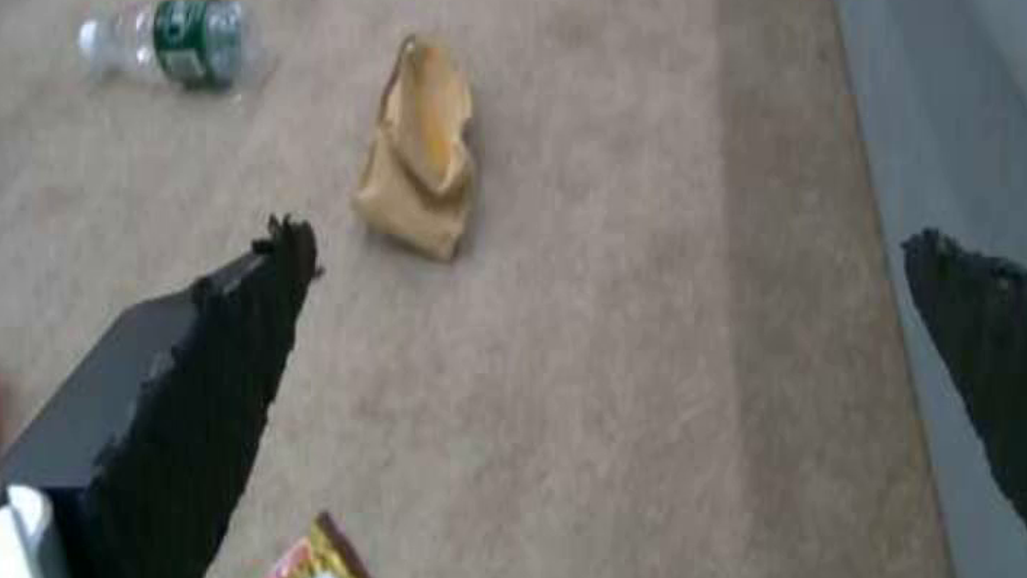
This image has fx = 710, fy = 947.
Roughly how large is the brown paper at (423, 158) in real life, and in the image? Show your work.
Real size ~ 15.1 cm
Edge pixels: (401, 239), (452, 59)
Size in pixels = sqrt((452 - 401)**2 + (239 - 59)**2) = 187 px
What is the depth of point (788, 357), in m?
0.456
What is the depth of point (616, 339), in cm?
47.2
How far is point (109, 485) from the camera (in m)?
0.067
